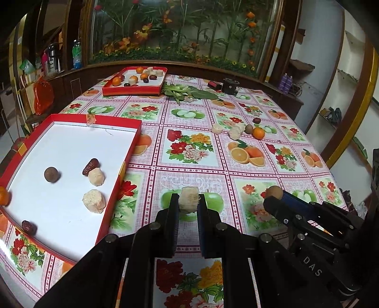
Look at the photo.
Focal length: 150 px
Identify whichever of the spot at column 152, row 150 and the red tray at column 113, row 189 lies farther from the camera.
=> spot at column 152, row 150
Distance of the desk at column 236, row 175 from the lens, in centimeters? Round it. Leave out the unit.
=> 25
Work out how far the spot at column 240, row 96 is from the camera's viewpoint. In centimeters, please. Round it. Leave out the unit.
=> 57
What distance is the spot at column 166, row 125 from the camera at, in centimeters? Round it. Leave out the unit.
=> 32
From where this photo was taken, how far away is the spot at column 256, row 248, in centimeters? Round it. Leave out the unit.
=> 6
